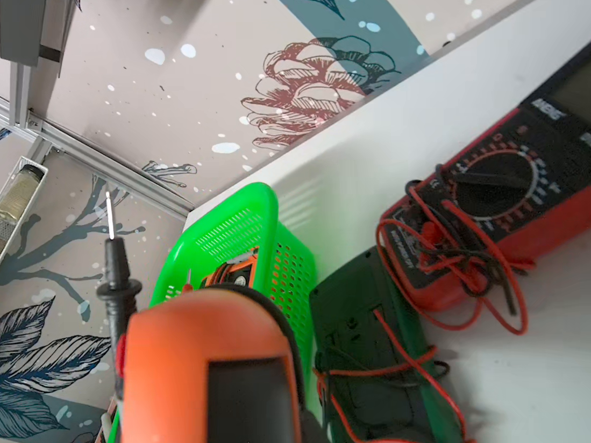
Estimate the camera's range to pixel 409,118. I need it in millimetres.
Roughly 408 mm from the viewpoint.

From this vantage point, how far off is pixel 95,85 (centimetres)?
60.9 cm from the camera.

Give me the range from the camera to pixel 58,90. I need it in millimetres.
I'd say 631 mm.

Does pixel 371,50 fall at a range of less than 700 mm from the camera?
yes

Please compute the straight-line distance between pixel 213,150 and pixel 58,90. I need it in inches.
Around 12.8 in.

